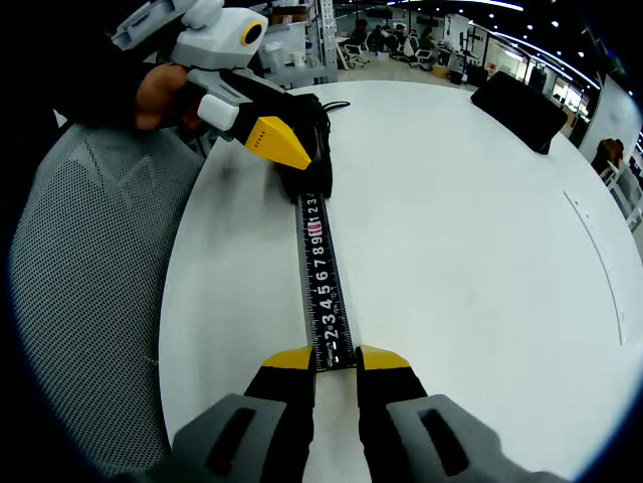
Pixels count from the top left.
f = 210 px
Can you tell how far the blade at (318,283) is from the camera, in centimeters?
It's about 13.6 cm away.

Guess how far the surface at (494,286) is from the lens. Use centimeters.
About 13.6 cm.

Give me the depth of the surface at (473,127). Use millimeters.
Looks like 276 mm.

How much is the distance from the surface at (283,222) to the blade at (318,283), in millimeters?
Straight line: 75 mm.

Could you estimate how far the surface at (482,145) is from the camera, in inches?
Roughly 9.6 in from the viewpoint.

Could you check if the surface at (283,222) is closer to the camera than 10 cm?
no

